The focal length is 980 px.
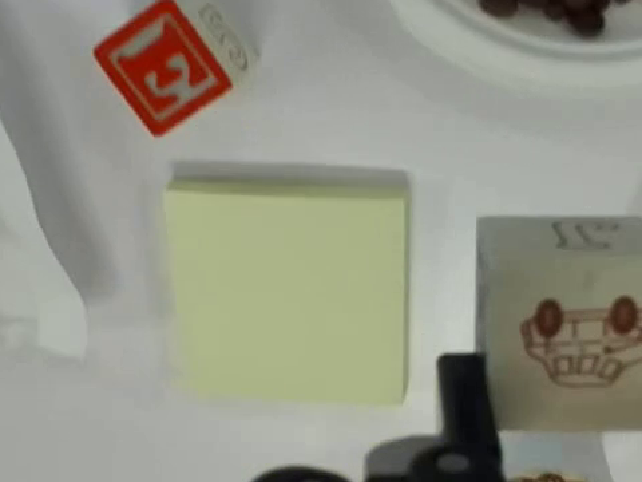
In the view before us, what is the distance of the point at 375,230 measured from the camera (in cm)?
30.5

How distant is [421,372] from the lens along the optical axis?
334 millimetres

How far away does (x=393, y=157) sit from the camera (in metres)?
0.304

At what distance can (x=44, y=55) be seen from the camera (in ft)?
1.027

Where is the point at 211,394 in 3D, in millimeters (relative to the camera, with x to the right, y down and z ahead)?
(-37, 53, 340)

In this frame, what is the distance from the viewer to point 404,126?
0.981ft

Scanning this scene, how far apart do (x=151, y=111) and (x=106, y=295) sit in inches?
3.52

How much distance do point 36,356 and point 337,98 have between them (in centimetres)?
15.0

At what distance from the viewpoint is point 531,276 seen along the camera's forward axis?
0.152m

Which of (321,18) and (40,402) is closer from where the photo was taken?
(321,18)

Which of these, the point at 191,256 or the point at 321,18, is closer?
the point at 321,18

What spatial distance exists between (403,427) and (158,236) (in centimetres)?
10.8

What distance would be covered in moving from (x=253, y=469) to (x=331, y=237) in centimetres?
10.7

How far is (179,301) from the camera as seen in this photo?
327 millimetres

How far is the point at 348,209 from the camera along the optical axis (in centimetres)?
30.3

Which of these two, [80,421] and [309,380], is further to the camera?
[80,421]

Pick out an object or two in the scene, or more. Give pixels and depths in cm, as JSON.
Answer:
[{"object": "pale wooden letter block", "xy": [585, 342], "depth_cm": 15.2}, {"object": "red letter block", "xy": [163, 64], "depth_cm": 27.2}]

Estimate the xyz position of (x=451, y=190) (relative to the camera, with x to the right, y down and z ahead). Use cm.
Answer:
(4.1, -1.6, 30.5)
